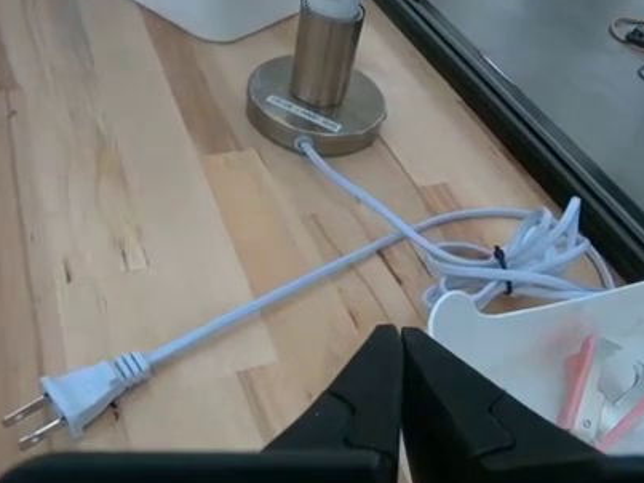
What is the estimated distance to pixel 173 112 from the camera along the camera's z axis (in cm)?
35.4

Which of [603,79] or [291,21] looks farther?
[603,79]

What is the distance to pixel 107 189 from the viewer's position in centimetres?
29.9

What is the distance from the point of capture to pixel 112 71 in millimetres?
374

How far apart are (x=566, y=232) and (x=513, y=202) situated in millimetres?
78

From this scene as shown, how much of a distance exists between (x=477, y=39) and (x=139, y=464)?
9.111 ft

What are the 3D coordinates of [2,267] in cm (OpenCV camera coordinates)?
(-15.2, 1.3, 25.5)

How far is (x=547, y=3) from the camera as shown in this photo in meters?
2.958

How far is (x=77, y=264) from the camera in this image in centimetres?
26.3

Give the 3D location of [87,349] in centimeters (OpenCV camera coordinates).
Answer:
(-10.4, 4.8, 23.4)

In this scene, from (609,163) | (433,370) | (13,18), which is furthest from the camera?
(609,163)

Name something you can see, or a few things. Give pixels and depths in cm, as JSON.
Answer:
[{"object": "red staple remover", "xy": [603, 387], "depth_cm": 23.9}]

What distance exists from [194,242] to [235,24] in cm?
21.4

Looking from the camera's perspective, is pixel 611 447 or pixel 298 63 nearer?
pixel 611 447

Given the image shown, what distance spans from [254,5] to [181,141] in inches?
5.90

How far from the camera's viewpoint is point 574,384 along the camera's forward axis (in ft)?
0.792

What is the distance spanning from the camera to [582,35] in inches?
108.89

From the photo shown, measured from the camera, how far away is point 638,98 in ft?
7.905
